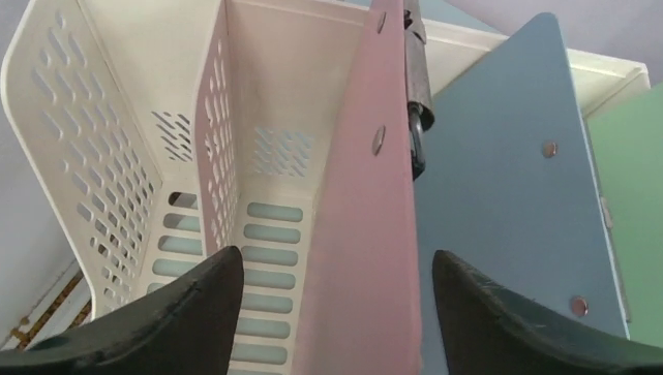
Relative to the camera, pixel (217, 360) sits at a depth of 119 millimeters.
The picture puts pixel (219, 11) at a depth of 224 millimeters.
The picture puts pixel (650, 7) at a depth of 523 millimeters.
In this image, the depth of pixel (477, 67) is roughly 260 millimeters.
